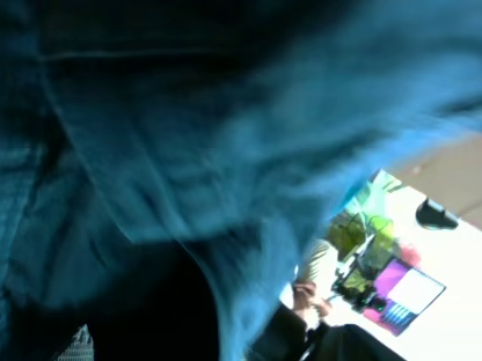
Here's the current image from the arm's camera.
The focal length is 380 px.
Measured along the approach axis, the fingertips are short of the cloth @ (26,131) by 3 centimeters.
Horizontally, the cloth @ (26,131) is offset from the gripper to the left.
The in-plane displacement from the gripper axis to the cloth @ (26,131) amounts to 5 centimeters to the left and 5 centimeters up.
